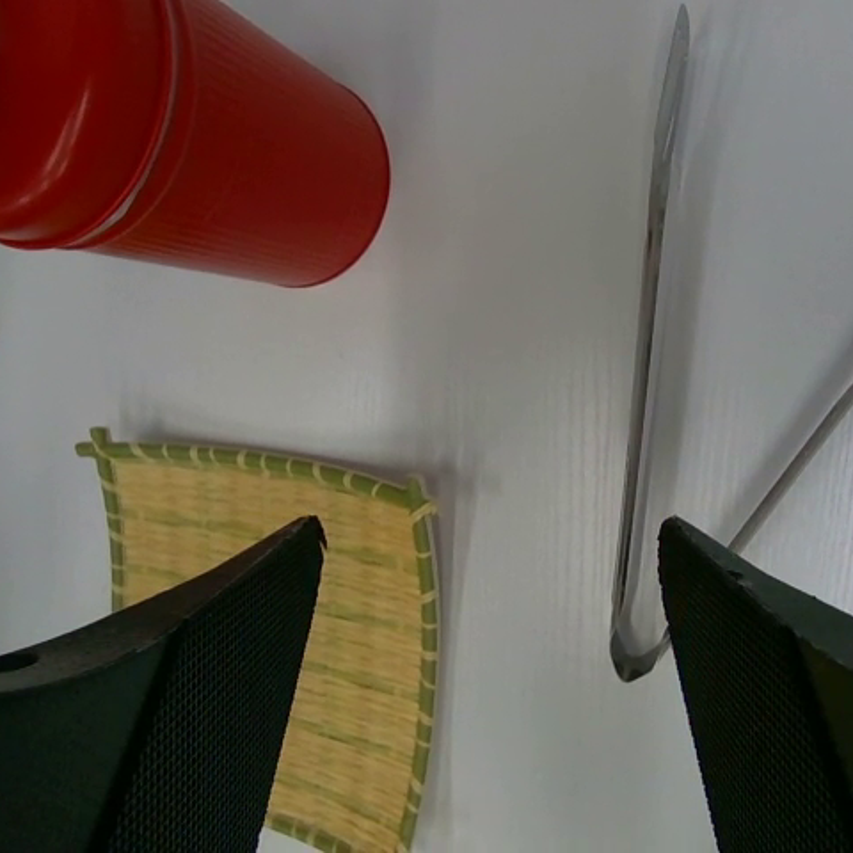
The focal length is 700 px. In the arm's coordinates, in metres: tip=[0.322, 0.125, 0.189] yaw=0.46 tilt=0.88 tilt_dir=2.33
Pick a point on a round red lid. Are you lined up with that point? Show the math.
Round red lid: pixel (59, 102)
Where the gripper would land if it went straight down: (619, 461)
Gap right in the image ≈ -0.130 m
Gap up in the image ≈ 0.109 m
Image right, in the arm's axes = (cos(yaw), sin(yaw)) = (cos(0.46), sin(0.46)) = (0.896, 0.444)
Image up, in the arm's axes = (-sin(yaw), cos(yaw)) = (-0.444, 0.896)
Move = gap right × image right + gap up × image up = -0.130 × (0.896, 0.444) + 0.109 × (-0.444, 0.896) = (-0.165, 0.040) m
Goal = tip + move = (0.322, 0.125) + (-0.165, 0.040) = (0.157, 0.165) m
Distance to move = √((-0.165)² + 0.040²) = 0.170 m
Lined up (within 0.02 m)? 0.170 ≥ 0.02, so no
